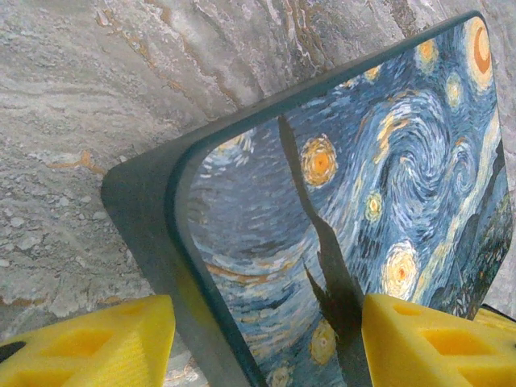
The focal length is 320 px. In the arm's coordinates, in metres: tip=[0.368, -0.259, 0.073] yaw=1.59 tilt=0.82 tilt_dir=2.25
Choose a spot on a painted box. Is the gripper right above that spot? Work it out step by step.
Painted box: at (363, 185)
Going straight down, the gripper lands at: (262, 310)
Error right in the picture ≈ 0.020 m
Error up in the picture ≈ 0.037 m
Picture right, in the arm's axes = (cos(yaw), sin(yaw)) = (cos(1.59), sin(1.59)) = (-0.019, 1.000)
Picture up, in the arm's axes = (-sin(yaw), cos(yaw)) = (-1.000, -0.019)
Move = error right × picture right + error up × picture up = 0.020 × (-0.019, 1.000) + 0.037 × (-1.000, -0.019) = (-0.037, 0.019) m
Goal = tip + move = (0.368, -0.259) + (-0.037, 0.019) = (0.331, -0.240) m
Distance to move = √((-0.037)² + 0.019²) = 0.042 m
Lined up (within 0.02 m)? 0.042 ≥ 0.02, so no
